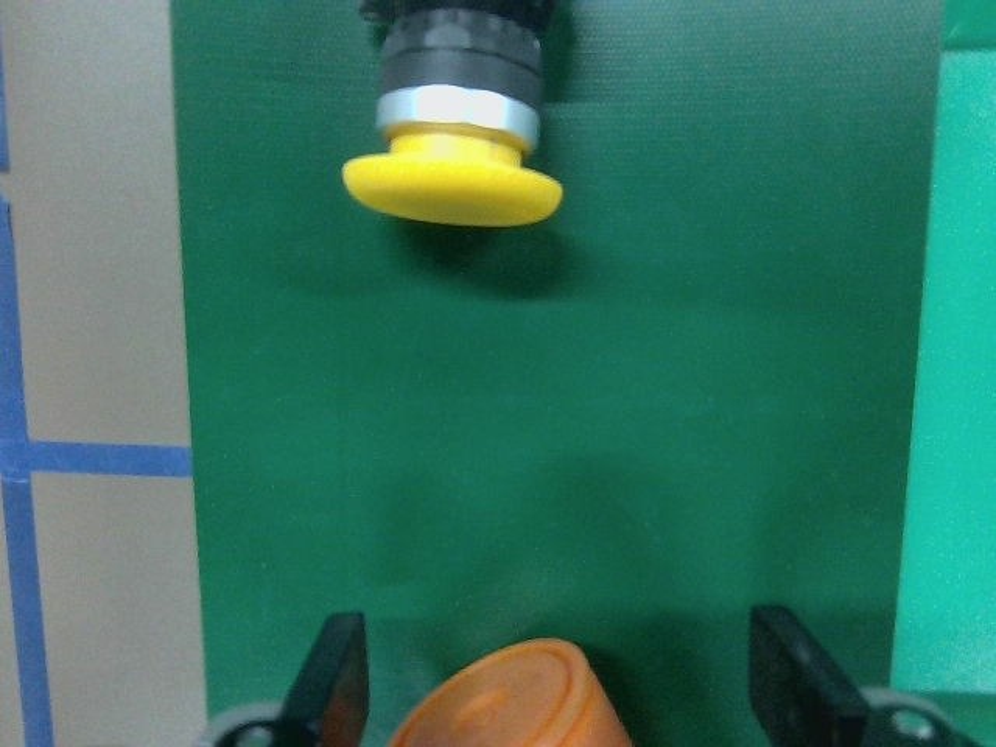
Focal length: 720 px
the orange cylinder from gripper fingertips (centimetres) = 3
